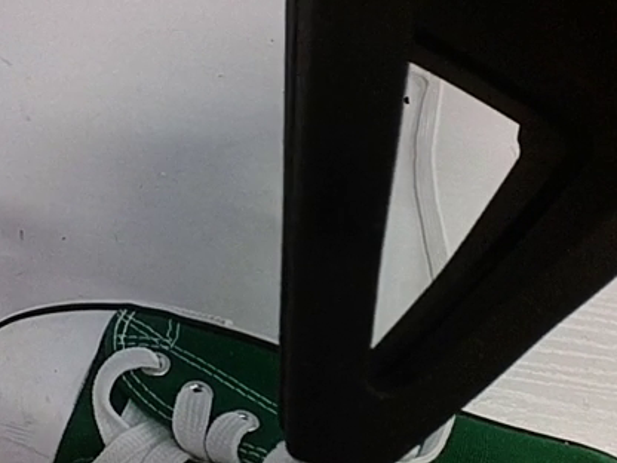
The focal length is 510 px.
Assess if point (103, 152) is at a larger distance from the camera than point (212, 347).
[A] No [B] Yes
B
I'd like the distance from the camera to point (178, 181).
[A] 16.5 cm [B] 23.1 cm
B
the depth at point (384, 393)?
[A] 3.0 cm [B] 6.3 cm
B
What's the straight distance from point (172, 54) over to point (212, 347)?
[A] 33.4 cm [B] 19.4 cm
B
Check which of point (172, 54) and point (466, 158) is farther from the camera.
[A] point (466, 158) [B] point (172, 54)
B
How far does point (252, 287) lie from the point of view of this shot?
[A] 14.1 cm [B] 20.4 cm
B
I'd like to know the distance between point (466, 158) and point (103, 152).
[A] 9.6 cm [B] 18.3 cm
B
